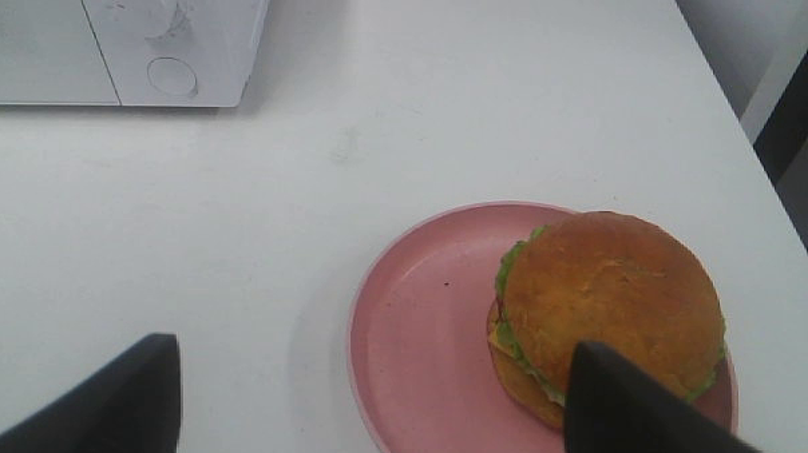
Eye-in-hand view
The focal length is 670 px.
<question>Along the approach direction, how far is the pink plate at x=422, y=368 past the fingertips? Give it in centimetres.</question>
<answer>22.0 centimeters.</answer>
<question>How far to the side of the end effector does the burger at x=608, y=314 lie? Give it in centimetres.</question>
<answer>10.3 centimeters to the right.</answer>
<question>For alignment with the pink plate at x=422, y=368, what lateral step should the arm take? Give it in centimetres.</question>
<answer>2.8 centimeters to the right.</answer>
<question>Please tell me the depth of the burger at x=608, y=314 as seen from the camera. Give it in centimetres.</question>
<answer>29.6 centimeters.</answer>
